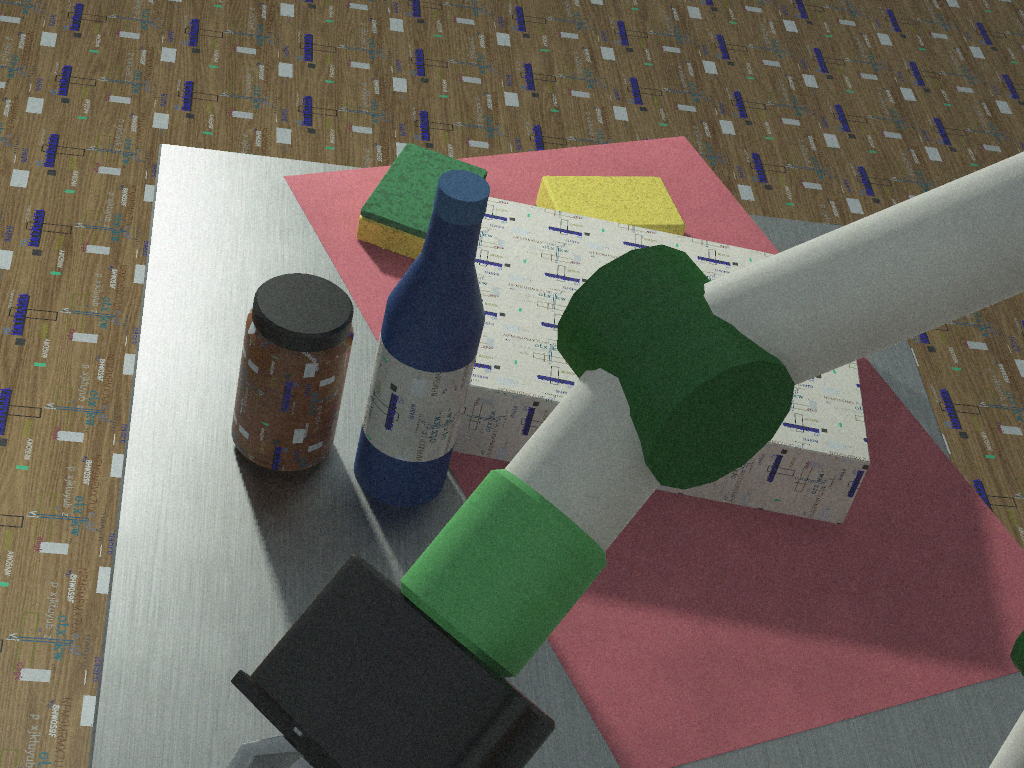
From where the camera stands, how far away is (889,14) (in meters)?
3.788

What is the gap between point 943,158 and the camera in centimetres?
340.2

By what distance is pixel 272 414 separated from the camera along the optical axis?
1.132 meters

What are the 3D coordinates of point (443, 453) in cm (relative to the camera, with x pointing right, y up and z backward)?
(-4.3, -4.4, -115.0)

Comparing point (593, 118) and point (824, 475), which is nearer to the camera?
point (824, 475)

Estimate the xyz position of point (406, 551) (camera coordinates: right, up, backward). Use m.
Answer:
(-0.065, -0.104, -1.140)

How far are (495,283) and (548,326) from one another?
52mm

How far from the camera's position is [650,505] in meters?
1.214

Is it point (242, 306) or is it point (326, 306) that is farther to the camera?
point (242, 306)

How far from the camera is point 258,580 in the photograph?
109.8 cm

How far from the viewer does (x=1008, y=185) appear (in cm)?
65.5

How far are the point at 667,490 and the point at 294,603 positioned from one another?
10.86 inches

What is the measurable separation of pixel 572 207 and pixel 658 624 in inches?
15.10

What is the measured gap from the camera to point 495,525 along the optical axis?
65.1cm

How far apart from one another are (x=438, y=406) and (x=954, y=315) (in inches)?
19.48

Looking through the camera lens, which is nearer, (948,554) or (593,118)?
(948,554)

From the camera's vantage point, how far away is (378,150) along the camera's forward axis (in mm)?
3055

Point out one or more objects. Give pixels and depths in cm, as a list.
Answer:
- bottle [426,353]: 108.4 cm
- jar [292,372]: 110.7 cm
